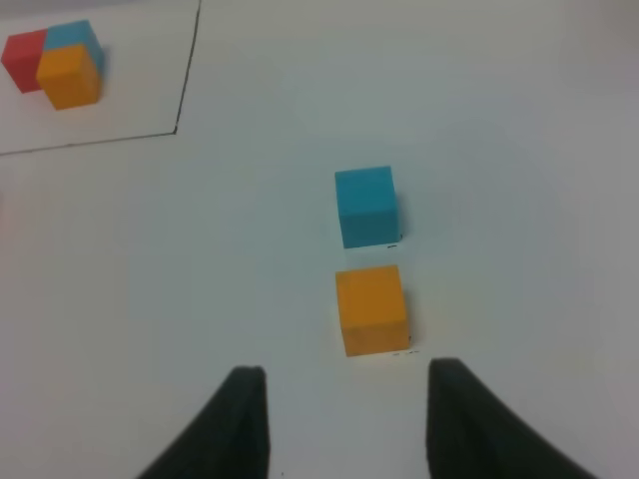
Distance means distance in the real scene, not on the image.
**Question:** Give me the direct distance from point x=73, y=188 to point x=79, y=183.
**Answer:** roughly 0.3 inches

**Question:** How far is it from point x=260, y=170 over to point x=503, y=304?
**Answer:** My estimate is 8.8 inches.

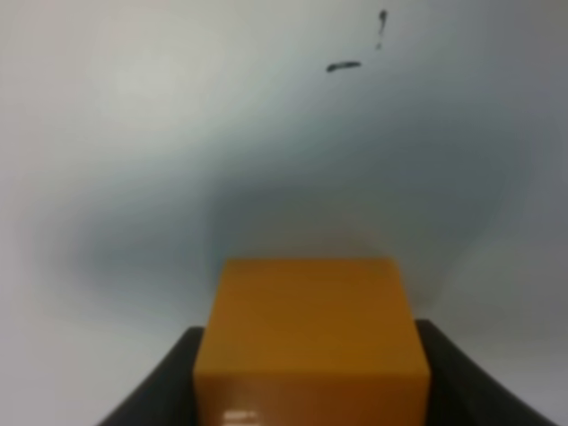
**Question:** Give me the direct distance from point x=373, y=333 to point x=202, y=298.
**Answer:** roughly 1.9 inches

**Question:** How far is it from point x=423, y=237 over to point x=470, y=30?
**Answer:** My estimate is 1.8 inches.

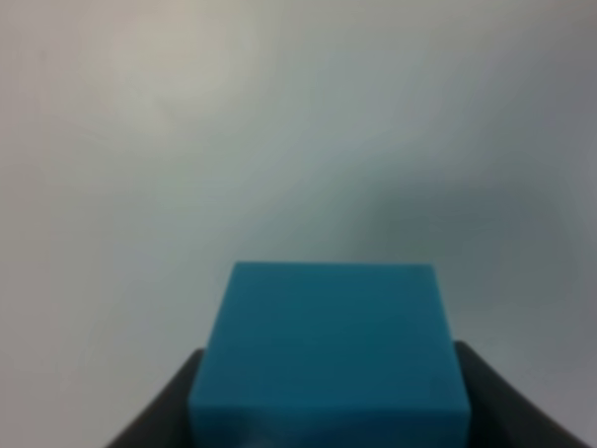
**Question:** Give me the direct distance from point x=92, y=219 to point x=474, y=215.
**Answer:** roughly 5.8 inches

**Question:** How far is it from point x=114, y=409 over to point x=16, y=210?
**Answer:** My estimate is 6.3 inches.

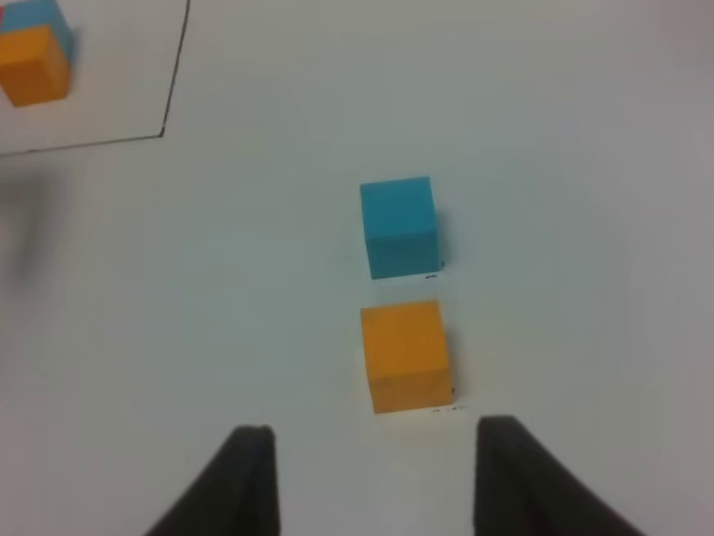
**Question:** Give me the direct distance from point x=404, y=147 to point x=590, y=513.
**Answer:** roughly 17.2 inches

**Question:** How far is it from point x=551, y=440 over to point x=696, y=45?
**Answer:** My estimate is 13.0 inches.

